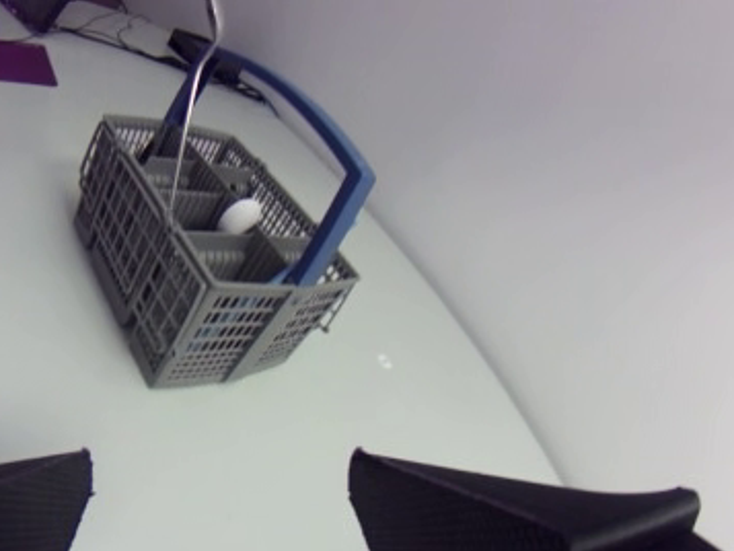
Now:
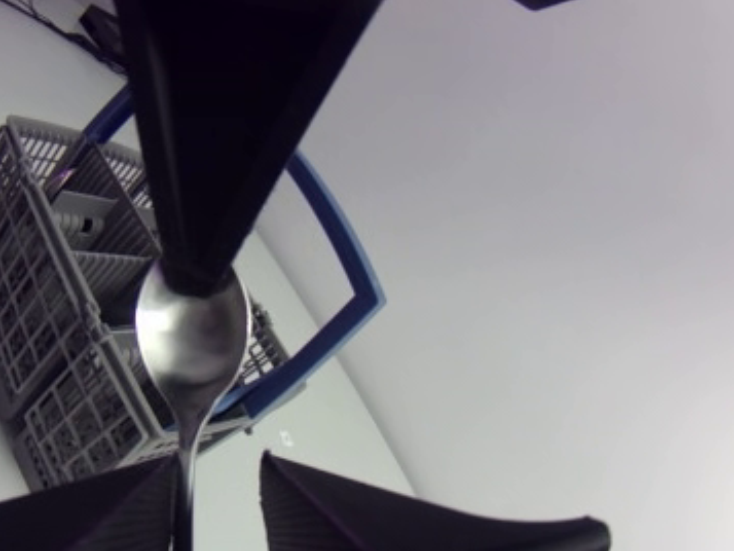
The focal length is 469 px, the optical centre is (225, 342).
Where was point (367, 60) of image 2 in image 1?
[421, 27]
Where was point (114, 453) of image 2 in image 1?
[187, 305]
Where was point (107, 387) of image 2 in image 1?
[183, 266]
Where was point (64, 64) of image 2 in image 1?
[159, 82]
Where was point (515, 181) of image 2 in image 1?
[572, 107]
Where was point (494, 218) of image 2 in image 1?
[561, 146]
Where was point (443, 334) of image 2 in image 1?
[535, 264]
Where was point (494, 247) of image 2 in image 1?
[566, 173]
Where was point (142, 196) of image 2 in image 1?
[222, 162]
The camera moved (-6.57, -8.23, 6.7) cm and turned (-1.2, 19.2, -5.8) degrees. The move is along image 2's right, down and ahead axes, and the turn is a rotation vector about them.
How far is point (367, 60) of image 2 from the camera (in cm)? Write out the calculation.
Match in image 1: (421, 27)
Lens distortion: too large to triangulate
Depth ≈ 70.2 cm
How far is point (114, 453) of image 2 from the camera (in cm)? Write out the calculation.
Match in image 1: (187, 305)
Lens distortion: small
Corrected for the turn = (187, 305) rotated by (1.2, -19.2, 5.8) degrees = (23, 279)
Shift in y = 279 - 453 = -174 px
Pixels from centre = 279 - 342 = -63 px
Depth = (focal length * move down - pixels from centre * move ahead) / shift = (469 * (-8.23) - (-63) * 6.7) / (-174) = (-3859.87 - (-422.1)) / (-174) = -3437.77 / (-174) = 19.8 cm
